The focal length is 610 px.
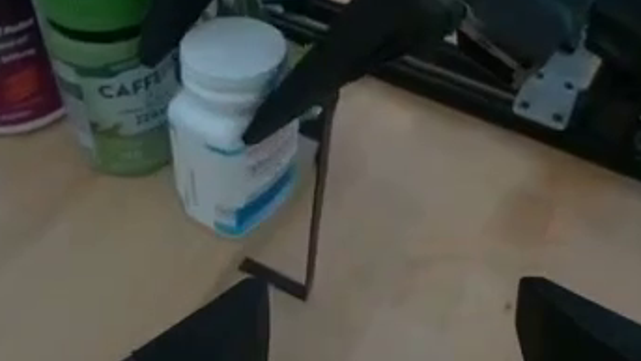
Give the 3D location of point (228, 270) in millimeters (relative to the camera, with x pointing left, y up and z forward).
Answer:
(39, -38, 259)

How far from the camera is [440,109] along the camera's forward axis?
576mm

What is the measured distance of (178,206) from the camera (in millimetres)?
276

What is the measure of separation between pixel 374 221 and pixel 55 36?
29.0 cm

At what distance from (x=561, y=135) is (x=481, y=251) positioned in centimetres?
15.7

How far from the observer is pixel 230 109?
0.236m

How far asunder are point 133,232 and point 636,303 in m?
0.369

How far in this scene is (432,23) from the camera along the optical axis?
0.644 feet

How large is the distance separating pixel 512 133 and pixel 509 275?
16.5 cm

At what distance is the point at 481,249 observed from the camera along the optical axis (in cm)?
46.4

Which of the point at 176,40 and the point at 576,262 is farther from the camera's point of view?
the point at 576,262

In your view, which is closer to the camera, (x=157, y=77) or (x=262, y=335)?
(x=262, y=335)

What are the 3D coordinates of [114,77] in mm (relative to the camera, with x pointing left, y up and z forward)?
(83, 41, 247)

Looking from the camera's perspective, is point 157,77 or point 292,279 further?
point 292,279

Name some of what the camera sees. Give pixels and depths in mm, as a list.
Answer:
- small white bottle (234, 141): 238 mm
- green-capped bottle (101, 47): 238 mm

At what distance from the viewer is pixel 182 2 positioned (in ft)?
0.746

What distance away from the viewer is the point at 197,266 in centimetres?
25.6

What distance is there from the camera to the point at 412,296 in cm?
42.8
